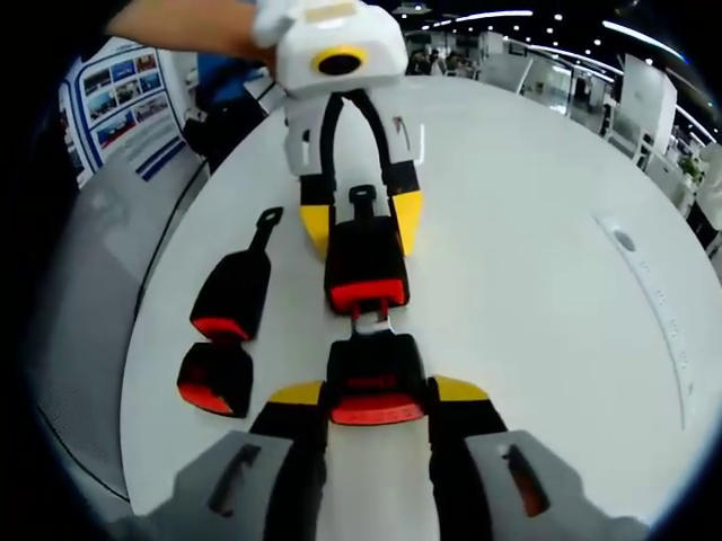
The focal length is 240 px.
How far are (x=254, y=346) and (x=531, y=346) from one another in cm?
19.3

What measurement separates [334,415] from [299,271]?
0.122 meters

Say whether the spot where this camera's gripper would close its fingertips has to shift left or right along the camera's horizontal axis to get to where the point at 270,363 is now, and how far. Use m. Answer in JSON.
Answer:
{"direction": "left", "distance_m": 0.072}

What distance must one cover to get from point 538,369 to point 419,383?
0.086 metres

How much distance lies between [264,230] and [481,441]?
0.241 meters

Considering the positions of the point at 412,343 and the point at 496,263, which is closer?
the point at 412,343

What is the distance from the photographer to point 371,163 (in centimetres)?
29.1

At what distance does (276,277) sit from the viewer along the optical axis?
0.189 metres

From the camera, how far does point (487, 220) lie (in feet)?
0.665

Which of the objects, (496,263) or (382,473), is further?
(496,263)

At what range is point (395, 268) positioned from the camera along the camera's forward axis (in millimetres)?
141

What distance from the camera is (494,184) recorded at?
0.240m

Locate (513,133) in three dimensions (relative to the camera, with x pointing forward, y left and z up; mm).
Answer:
(359, -293, 291)

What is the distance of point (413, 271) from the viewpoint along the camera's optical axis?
0.177 metres

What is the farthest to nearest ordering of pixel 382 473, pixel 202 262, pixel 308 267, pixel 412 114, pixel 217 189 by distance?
pixel 217 189 → pixel 202 262 → pixel 308 267 → pixel 412 114 → pixel 382 473

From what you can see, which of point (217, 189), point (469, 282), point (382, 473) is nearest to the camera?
point (382, 473)

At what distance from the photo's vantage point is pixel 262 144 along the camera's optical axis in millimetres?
443

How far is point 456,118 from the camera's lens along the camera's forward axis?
16.20 inches

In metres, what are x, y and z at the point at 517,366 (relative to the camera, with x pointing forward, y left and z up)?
(0.122, -0.092, -0.058)

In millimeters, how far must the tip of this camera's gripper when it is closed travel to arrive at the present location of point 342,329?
45

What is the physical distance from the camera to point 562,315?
135mm

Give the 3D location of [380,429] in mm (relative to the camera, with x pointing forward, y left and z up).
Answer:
(113, -5, -86)

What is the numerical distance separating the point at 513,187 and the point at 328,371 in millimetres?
275

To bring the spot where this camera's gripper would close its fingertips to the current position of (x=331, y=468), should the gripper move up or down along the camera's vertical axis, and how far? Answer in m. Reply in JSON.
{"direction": "down", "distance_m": 0.047}

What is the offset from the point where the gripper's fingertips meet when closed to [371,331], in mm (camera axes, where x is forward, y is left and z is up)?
(5, 4, 30)

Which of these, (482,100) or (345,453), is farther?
(482,100)

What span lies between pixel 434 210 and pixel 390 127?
0.332 feet
